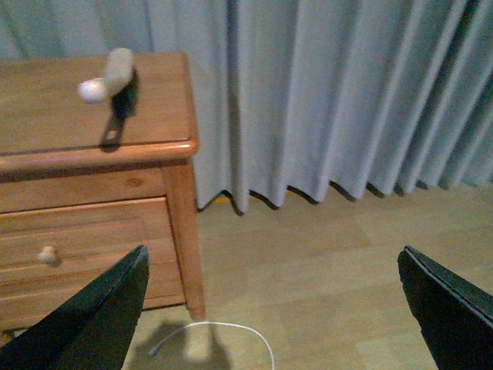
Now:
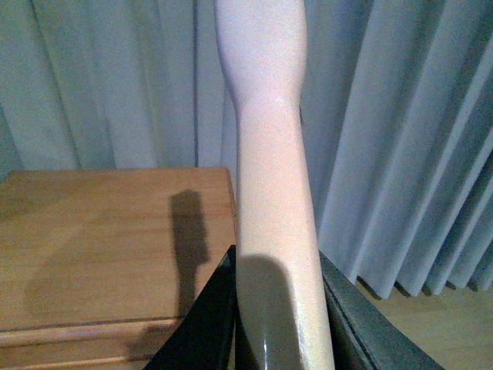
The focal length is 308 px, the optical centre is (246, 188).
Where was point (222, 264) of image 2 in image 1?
on the gripper
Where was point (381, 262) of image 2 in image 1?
[353, 153]
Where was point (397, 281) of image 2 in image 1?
[370, 176]
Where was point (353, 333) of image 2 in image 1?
on the gripper
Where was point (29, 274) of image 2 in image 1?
out of view
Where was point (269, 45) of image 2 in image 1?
out of view
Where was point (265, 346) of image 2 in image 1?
out of view
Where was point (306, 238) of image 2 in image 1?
moved
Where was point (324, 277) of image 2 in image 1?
on the gripper
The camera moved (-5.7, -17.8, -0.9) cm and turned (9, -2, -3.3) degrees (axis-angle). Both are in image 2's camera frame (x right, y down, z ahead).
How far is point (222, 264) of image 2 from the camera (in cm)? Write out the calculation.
Same point in image 1: it moves with the camera, so can't triangulate
Depth ≈ 8.9 cm
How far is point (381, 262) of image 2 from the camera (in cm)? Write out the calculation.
Same point in image 1: (353, 153)
Lens distortion: small
Without the rotation = (353, 153) rotated by (-9, 2, 3.3) degrees = (365, 208)
Parallax in y = 208 - 262 = -54 px
Pixels from centre = 208 - 188 = 20 px
Depth = (focal length × move down - pixels from centre × move ahead) / parallax = (308 × (-17.8) - 20 × (-0.9)) / (-54) = (-5482.4 - (-18)) / (-54) = -5464.4 / (-54) = 101.2 cm
